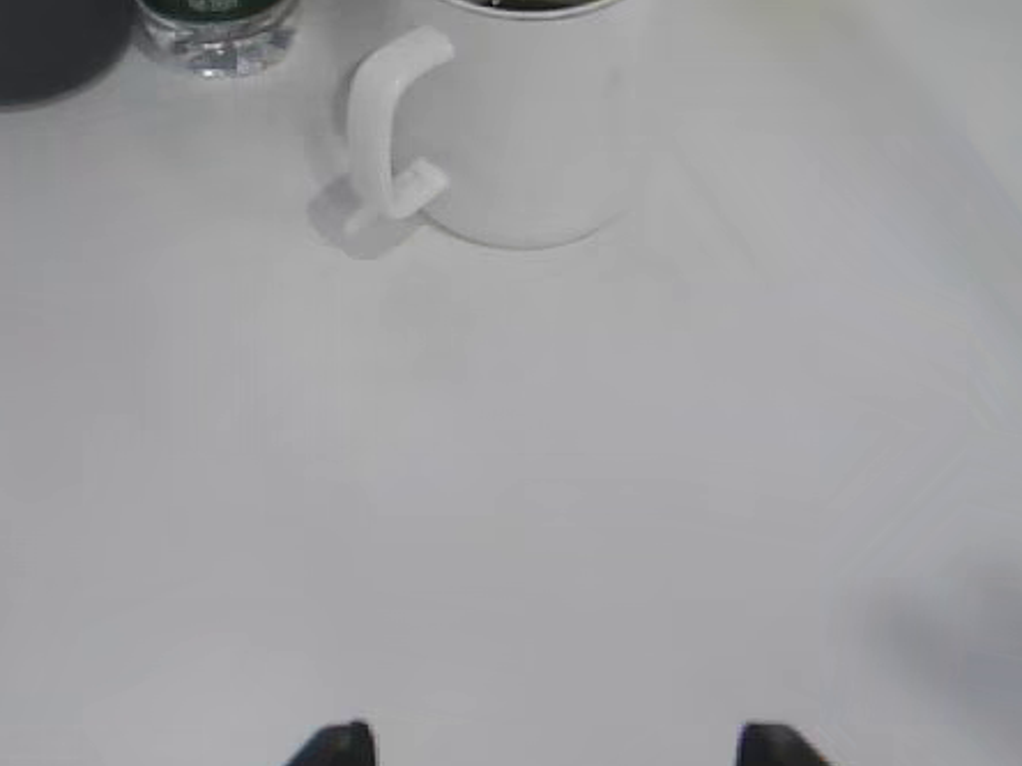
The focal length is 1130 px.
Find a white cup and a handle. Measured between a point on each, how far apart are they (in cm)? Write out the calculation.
White cup: pixel (507, 113), depth ≈ 33.8 cm
Handle: pixel (383, 79), depth ≈ 32.0 cm
Gap across the image ≈ 3.5 cm
Depth gap = 33.8 - 32.0 = 1.8 cm
Straight-line distance = sqrt(gap across the image^2 + depth gap^2) = sqrt(3.5^2 + 1.8^2) = 3.9 cm
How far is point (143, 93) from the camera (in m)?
0.417
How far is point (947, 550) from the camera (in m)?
0.324
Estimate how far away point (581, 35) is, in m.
0.320
